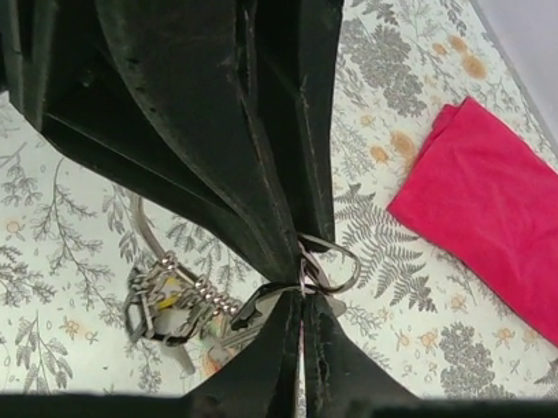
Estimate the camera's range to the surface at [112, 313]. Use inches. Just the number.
17.0
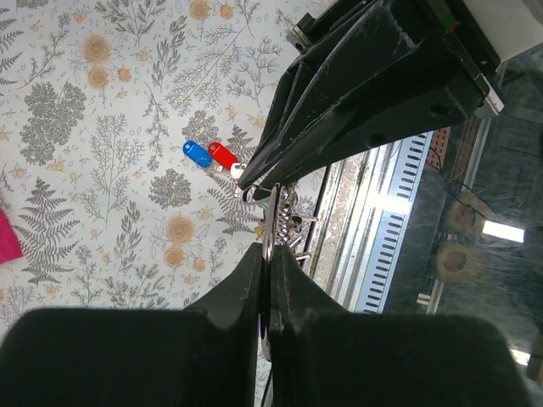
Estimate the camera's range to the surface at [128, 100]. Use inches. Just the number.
18.8
